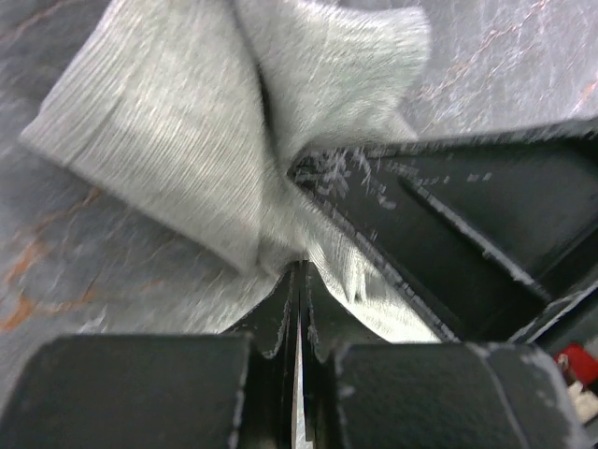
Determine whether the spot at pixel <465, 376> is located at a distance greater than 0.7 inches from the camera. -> Yes.
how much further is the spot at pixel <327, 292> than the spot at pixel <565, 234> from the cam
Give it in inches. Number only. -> 1.0
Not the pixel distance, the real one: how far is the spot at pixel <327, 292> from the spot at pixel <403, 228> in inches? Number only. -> 1.2
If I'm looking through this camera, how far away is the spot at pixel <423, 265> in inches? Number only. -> 3.9
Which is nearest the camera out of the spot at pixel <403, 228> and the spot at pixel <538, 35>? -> spot at pixel <403, 228>
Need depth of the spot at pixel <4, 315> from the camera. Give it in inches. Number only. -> 3.9
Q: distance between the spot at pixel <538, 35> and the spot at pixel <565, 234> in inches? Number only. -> 7.8
